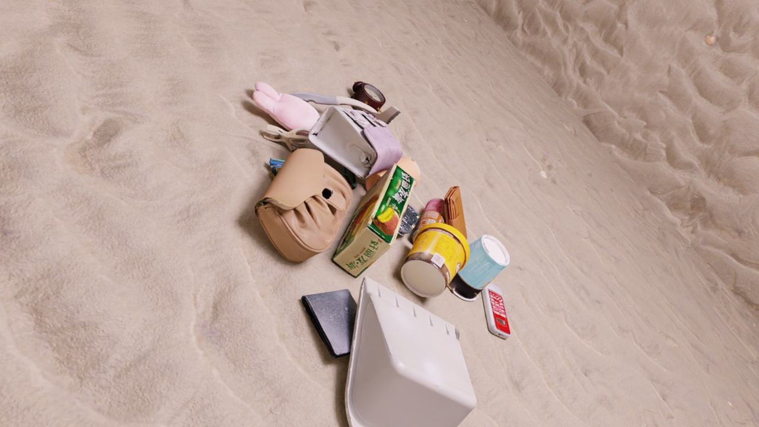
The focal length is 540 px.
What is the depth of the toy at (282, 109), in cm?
115.5
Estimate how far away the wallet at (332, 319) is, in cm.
88.3
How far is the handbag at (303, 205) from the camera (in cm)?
95.5
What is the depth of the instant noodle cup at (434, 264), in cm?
108.3
